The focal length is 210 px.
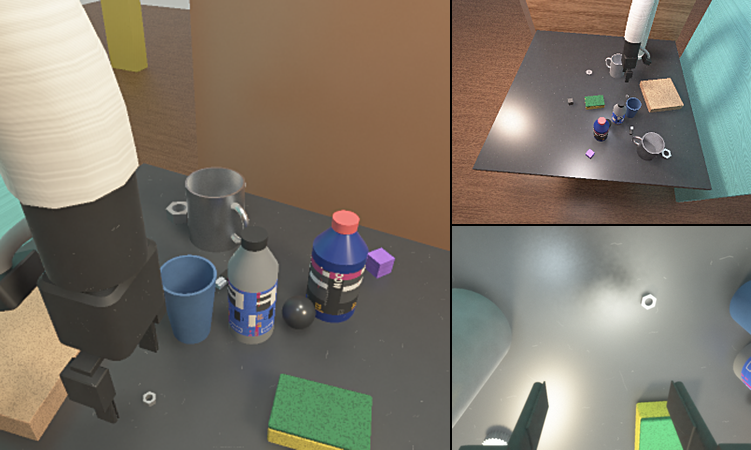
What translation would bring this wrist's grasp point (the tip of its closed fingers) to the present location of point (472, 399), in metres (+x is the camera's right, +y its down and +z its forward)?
(-0.100, 0.015, 0.042)

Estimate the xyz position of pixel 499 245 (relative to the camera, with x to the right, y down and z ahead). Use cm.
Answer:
(-8.8, -8.0, 17.8)

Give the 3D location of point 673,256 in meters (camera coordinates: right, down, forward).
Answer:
(0.065, -0.074, 0.187)

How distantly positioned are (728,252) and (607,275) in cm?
11.2

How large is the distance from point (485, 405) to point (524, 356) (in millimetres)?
93

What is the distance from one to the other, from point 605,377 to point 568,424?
92mm

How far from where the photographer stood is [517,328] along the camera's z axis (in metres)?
0.21

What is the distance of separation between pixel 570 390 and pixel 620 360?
0.241 feet

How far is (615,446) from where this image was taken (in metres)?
0.30

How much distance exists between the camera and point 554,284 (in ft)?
0.64

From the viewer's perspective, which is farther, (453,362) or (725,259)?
(725,259)

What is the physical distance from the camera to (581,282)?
195 mm

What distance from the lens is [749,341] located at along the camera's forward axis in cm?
23.1

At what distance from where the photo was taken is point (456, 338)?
141mm

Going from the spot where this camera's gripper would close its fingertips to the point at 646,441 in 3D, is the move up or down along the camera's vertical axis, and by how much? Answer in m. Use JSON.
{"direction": "down", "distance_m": 0.097}

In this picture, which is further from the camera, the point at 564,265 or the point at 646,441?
the point at 646,441

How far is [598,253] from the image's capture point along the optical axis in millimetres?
184

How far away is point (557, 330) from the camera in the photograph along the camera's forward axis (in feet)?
0.71

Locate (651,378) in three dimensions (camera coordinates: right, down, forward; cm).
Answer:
(6.0, 4.9, 24.9)

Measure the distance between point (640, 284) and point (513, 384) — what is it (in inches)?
7.24

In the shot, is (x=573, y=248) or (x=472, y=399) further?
(x=573, y=248)

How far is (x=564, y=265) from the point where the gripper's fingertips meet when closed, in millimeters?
128

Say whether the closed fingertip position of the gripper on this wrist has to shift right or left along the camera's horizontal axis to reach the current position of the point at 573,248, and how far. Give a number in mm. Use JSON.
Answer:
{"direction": "left", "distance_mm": 28}

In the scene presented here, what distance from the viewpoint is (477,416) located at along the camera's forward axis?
0.876 feet

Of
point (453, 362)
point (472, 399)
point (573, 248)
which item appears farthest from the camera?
point (573, 248)

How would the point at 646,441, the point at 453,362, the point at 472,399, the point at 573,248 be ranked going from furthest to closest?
1. the point at 646,441
2. the point at 573,248
3. the point at 472,399
4. the point at 453,362

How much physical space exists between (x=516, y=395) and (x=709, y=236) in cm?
26.5
